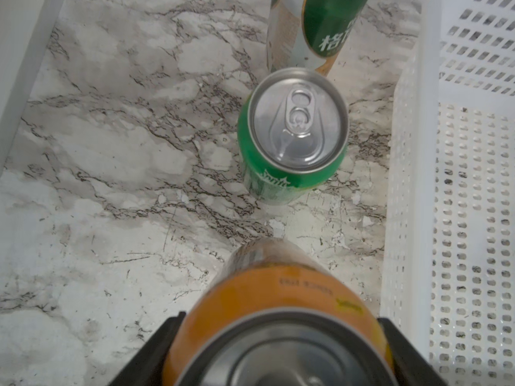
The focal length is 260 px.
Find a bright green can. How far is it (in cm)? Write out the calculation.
Location: (293, 120)
Edge pixels: (237, 135), (347, 135)
Apparent span = 347 - 237 = 110 px
Physical span ≈ 5.8 cm
Distance from the camera = focal length * physical span / apparent span = 260 * 5.8 / 110 = 13.7 cm
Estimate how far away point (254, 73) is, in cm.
25.8
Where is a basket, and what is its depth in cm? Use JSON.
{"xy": [513, 296], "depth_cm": 25.1}
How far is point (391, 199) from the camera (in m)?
0.237
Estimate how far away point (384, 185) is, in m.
0.256
